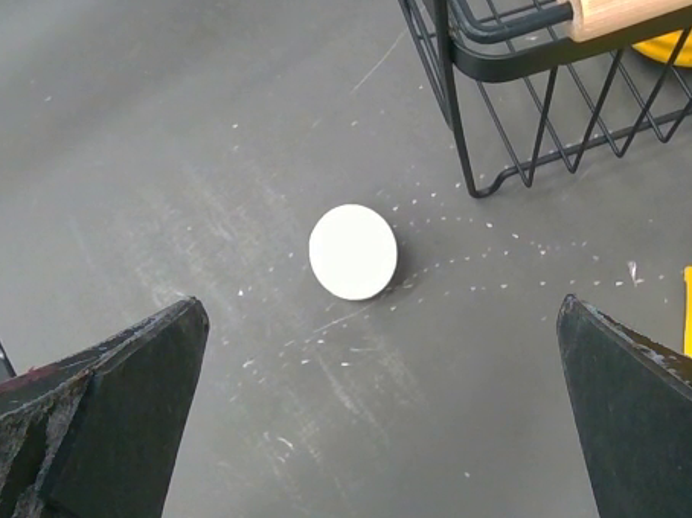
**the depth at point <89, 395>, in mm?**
About 98 millimetres.

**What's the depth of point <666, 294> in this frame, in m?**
About 0.305 metres.

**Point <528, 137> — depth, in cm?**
About 34.6 centimetres.

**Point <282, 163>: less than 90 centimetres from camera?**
Yes.

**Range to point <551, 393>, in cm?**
About 30.4 centimetres.

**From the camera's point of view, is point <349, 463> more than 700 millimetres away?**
No.

